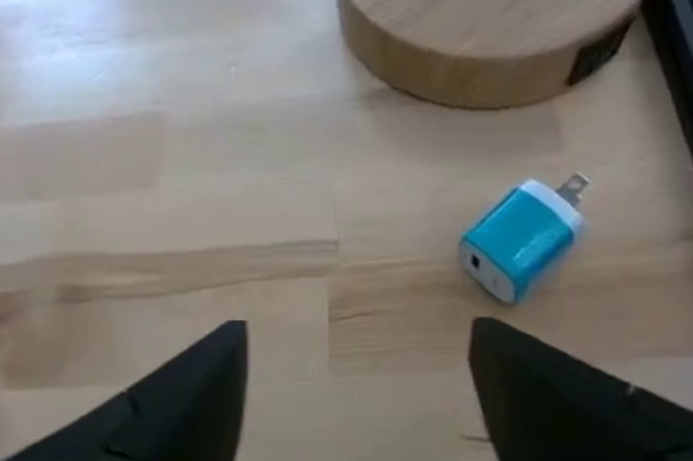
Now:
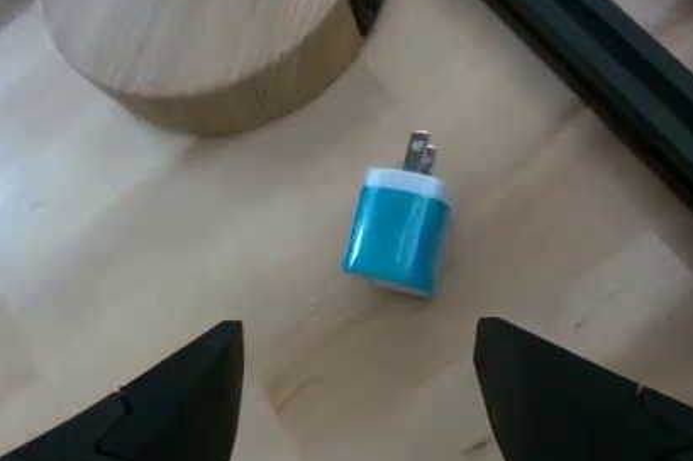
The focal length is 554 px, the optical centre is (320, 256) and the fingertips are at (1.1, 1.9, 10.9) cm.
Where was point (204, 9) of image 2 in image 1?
out of view
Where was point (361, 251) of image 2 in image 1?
[488, 232]
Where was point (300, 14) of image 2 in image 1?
[538, 35]
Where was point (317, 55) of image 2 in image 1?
[528, 75]
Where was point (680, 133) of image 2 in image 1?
out of view
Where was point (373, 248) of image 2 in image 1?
[499, 234]
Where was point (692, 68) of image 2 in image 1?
out of view
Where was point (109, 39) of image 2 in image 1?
out of view
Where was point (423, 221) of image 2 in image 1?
[551, 237]
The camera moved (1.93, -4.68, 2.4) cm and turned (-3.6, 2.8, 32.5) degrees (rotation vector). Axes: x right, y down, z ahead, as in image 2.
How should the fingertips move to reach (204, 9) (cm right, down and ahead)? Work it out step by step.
Match in image 1: out of view, so can't triangulate
Depth ≈ 19.9 cm
Right of the camera = (x - centre x) × depth / focal length = (204 - 320) × 19.9 / 554 = -4.2 cm
Down from the camera = (y - centre y) × depth / focal length = (9 - 256) × 19.9 / 554 = -8.9 cm
From the fingertips = (right, down, depth) - fingertips = (-4.2, -8.9, 19.9) - (1.1, 1.9, 10.9) = (-5.3, -10.8, 9.0) cm
Between the fingers? no
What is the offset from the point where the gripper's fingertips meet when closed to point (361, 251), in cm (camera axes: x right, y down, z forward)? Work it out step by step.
Match in image 1: (488, 232)
Lens distortion: small
With the camera's turn undone = (488, 232) rotated by (3.6, -2.8, -32.5) degrees = (413, 120)
Shift in y = 120 - 251 = -131 px
Pixels from centre = 120 - 256 = -136 px
Depth = (focal length × move down - pixels from centre × move ahead) / shift = (554 × (-4.68) - (-136) × 2.4) / (-131) = (-2592.72 - (-326.4)) / (-131) = -2266.32 / (-131) = 17.3 cm
Right of the camera = (x - centre x) × depth / focal length = (361 - 320) × 17.3 / 554 = 1.3 cm
Down from the camera = (y - centre y) × depth / focal length = (251 - 256) × 17.3 / 554 = -0.2 cm
From the fingertips = (right, down, depth) - fingertips = (1.3, -0.2, 17.3) - (1.1, 1.9, 10.9) = (0.2, -2.1, 6.4) cm
Between the fingers? no
